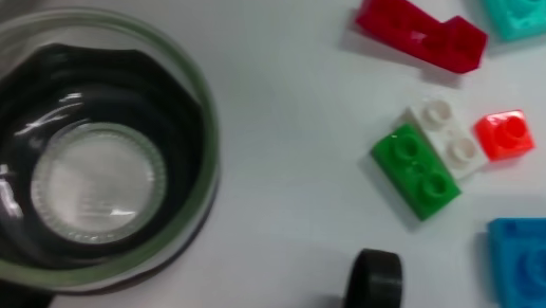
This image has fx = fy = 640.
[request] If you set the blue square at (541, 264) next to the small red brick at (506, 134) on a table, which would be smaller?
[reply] the small red brick
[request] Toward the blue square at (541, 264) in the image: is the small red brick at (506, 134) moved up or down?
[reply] down
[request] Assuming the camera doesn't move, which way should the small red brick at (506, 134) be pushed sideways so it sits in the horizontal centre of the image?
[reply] left
